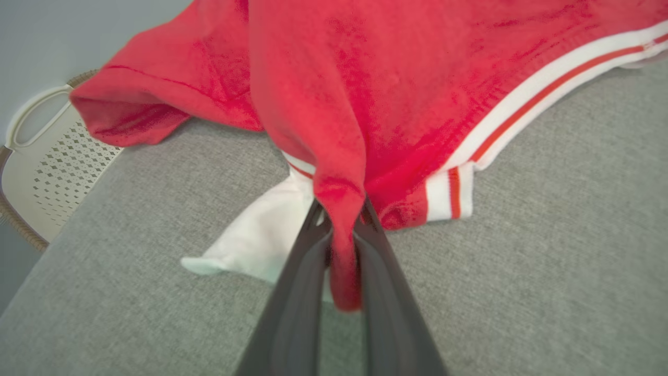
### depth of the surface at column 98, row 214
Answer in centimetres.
~12.5 centimetres

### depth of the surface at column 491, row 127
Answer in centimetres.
~12.1 centimetres

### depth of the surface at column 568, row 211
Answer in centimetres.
~11.5 centimetres

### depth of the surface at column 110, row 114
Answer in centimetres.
~12.9 centimetres

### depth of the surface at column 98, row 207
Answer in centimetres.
~12.6 centimetres

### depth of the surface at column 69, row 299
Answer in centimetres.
~11.0 centimetres

